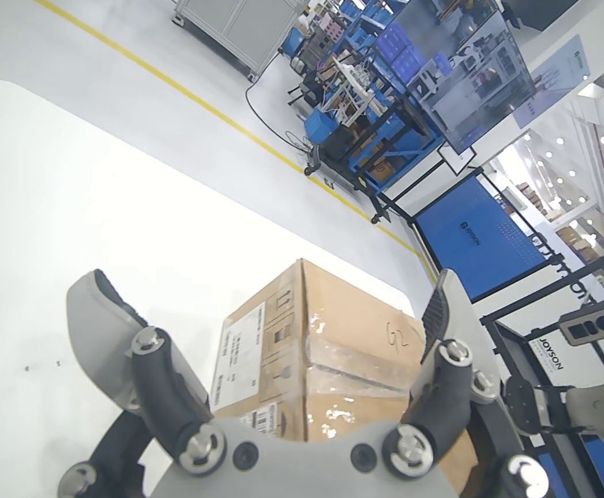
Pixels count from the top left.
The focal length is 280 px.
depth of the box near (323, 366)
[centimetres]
22.2

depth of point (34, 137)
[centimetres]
34.2

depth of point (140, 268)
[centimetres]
34.2

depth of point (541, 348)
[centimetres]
238.2

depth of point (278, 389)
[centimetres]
22.1

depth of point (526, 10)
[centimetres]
256.9

